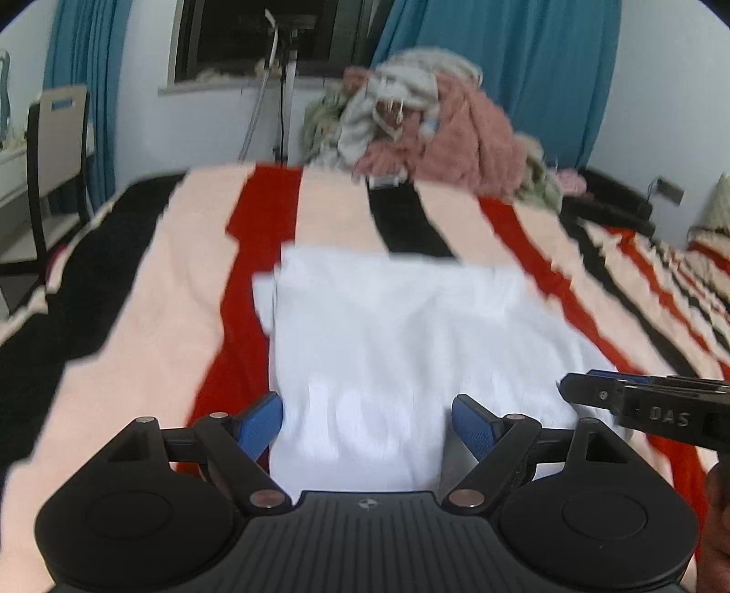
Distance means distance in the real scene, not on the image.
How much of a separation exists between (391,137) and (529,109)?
1.052 m

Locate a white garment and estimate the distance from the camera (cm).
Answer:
(392,328), 22.4 cm

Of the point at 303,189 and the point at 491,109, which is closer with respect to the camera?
the point at 303,189

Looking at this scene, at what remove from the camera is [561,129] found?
5.160 ft

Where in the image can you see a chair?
(54, 150)

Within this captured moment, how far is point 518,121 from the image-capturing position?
59.93 inches

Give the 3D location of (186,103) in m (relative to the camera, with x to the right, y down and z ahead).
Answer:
(-0.869, -1.026, 1.211)

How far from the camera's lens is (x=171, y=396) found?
0.186 metres

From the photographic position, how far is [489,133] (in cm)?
102.7

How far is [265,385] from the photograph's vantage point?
0.693ft

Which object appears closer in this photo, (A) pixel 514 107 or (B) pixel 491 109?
(B) pixel 491 109

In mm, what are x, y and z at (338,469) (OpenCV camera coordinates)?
(-14, 69, 146)

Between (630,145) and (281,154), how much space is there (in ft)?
6.318

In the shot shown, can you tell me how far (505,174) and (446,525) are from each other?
1308 mm

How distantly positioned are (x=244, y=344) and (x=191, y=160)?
1599 millimetres

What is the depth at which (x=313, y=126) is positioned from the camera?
1247 mm

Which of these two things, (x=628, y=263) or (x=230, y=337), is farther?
(x=628, y=263)

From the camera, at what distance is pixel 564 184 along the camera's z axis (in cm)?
132.5

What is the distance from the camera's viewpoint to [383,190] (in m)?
0.545
